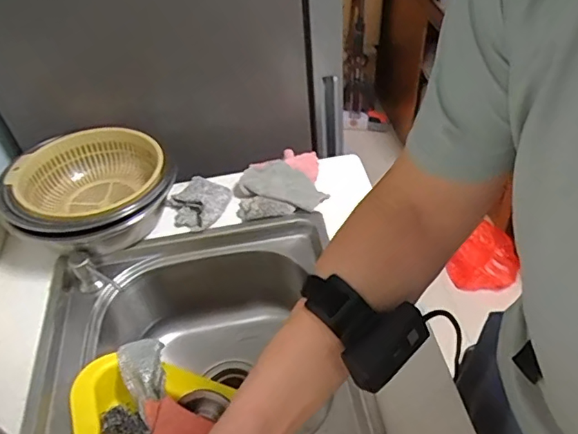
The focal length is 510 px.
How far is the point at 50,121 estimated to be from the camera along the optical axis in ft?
3.400

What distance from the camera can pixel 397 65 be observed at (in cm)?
209.4

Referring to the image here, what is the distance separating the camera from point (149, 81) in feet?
3.819

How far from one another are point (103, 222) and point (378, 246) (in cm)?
41.6

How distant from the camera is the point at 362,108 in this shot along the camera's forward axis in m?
2.074

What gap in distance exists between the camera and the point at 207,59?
4.142 ft

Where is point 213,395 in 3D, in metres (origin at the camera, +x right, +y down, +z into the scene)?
(-0.091, 0.216, 0.620)

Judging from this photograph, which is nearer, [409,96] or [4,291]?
[4,291]

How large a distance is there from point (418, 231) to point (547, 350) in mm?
129

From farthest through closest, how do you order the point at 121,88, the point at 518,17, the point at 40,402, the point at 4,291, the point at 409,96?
the point at 409,96, the point at 121,88, the point at 4,291, the point at 40,402, the point at 518,17

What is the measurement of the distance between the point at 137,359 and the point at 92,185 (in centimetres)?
32.2

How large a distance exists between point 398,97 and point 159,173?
5.353 feet

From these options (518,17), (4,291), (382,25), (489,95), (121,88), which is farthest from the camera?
(382,25)

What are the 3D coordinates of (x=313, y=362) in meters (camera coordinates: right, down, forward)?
(0.019, 0.111, 0.389)

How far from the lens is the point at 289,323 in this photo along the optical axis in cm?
40.8

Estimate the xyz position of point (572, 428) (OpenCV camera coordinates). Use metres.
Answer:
(0.217, 0.162, 0.385)

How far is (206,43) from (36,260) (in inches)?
26.86

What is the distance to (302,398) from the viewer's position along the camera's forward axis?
389 mm

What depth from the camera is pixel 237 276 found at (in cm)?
79.5

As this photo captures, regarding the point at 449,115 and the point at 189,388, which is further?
the point at 189,388

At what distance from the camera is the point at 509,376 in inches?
19.31

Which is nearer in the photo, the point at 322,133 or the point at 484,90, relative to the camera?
the point at 484,90

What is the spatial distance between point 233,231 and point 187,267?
0.091 metres
